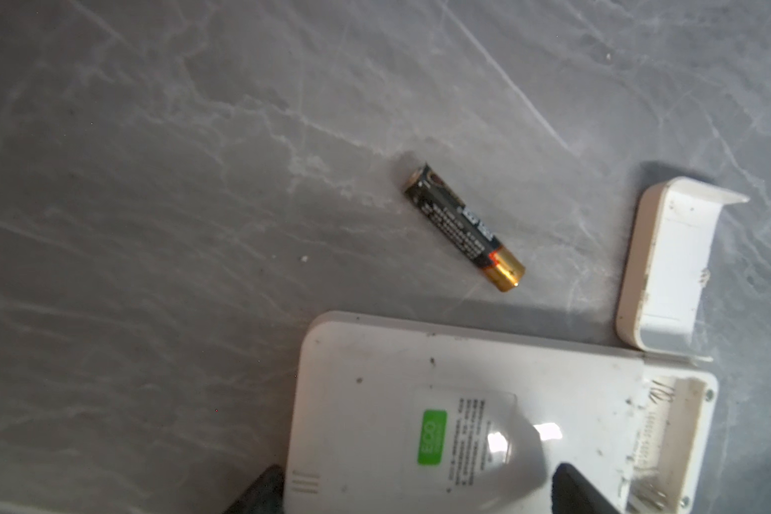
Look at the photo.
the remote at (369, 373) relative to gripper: Left by 1.2 centimetres, up by 3.4 centimetres, forward by 0.4 centimetres.
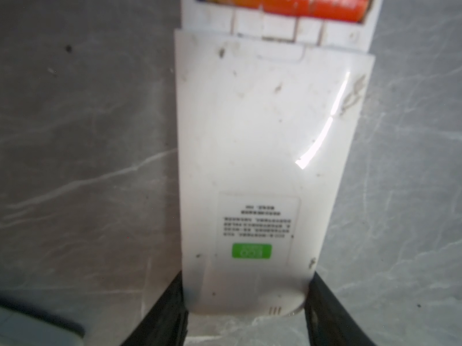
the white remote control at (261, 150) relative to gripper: Right by 0.5 centimetres, up by 6.5 centimetres, back by 0.4 centimetres.
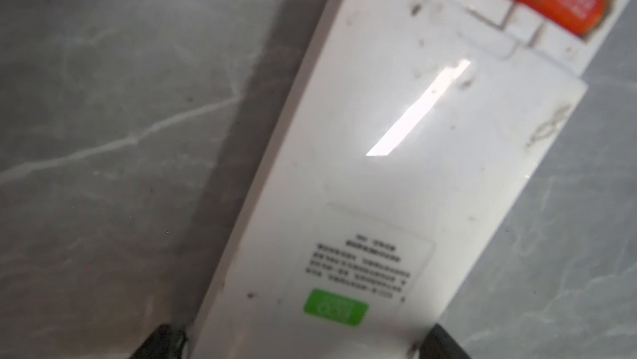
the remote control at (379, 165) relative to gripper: Right by 1.7 centimetres, up by 5.3 centimetres, forward by 0.0 centimetres.
